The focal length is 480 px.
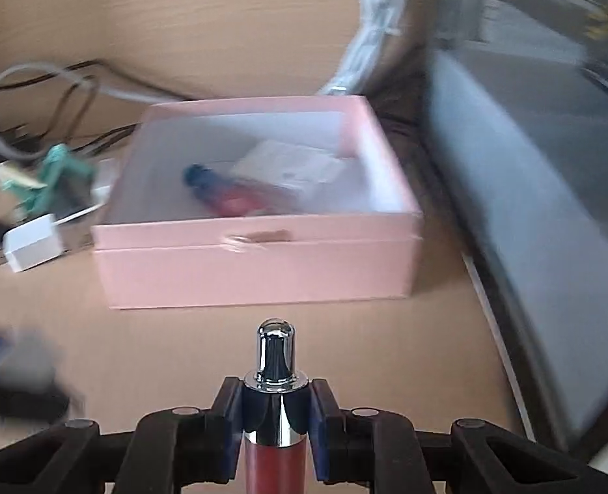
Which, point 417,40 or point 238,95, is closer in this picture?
point 417,40

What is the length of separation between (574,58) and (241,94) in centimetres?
38.4

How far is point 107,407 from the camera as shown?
253mm

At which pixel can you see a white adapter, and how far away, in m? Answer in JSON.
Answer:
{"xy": [31, 244], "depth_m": 0.338}

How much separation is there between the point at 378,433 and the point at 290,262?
22.1 centimetres

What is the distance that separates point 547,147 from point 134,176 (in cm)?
28.7

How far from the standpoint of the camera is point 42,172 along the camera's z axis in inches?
15.74

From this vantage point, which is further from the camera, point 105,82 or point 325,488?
point 105,82

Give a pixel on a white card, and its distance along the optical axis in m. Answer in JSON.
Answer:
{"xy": [289, 159], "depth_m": 0.422}

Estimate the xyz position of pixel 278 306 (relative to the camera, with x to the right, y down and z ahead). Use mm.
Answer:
(-17, 39, 321)

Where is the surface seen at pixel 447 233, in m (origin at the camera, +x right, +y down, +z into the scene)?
(0.118, -0.012, 0.385)

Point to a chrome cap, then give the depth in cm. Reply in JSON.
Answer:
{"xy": [275, 420], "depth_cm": 11.5}

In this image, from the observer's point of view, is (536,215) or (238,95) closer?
(536,215)

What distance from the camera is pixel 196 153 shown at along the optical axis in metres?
0.454

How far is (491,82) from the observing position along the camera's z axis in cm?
29.9

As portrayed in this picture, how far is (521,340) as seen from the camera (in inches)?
9.82

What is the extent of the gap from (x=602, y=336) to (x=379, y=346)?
0.146 metres

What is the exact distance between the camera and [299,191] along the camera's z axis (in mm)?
394

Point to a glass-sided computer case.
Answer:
[592,94]

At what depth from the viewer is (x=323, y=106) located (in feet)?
1.461

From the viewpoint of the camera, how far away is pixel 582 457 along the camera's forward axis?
0.170 meters
